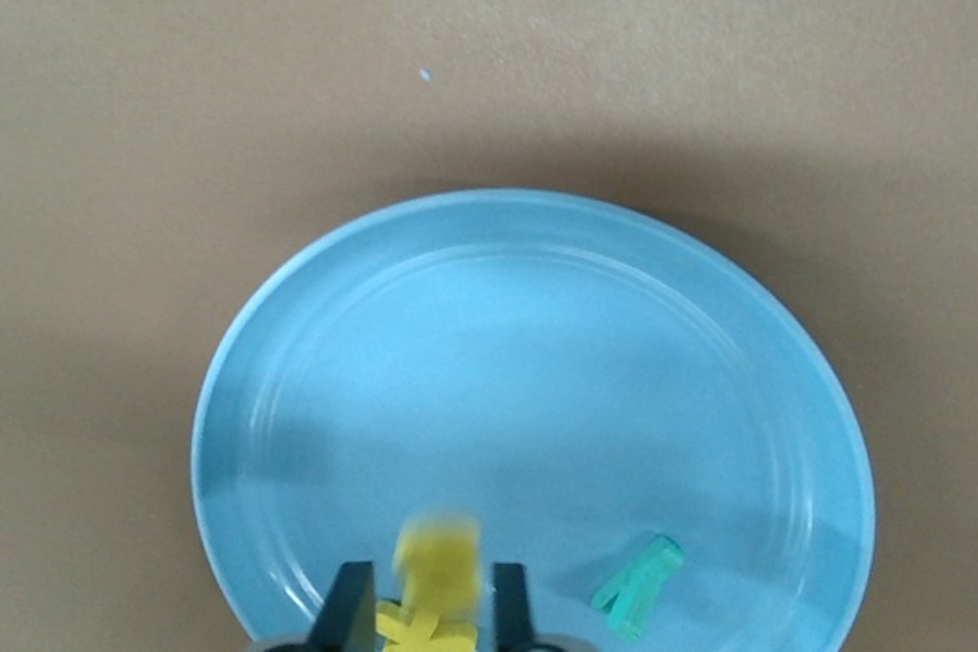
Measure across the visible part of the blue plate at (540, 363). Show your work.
Physical size: about 18.3 cm
Edge pixels: (205, 384), (869, 486)
Apparent size = sqrt((869 - 205)^2 + (486 - 384)^2) = 672 px
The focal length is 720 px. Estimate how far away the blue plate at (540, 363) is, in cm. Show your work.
Distance = focal length * physical size / apparent size = 720 * 18.3 / 672 = 19.6 cm
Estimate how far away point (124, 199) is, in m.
0.222
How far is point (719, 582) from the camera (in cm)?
22.0
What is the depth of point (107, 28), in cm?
20.6
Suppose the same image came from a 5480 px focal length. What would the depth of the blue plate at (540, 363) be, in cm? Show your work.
Distance = focal length * physical size / apparent size = 5480 * 18.3 / 672 = 149.2 cm
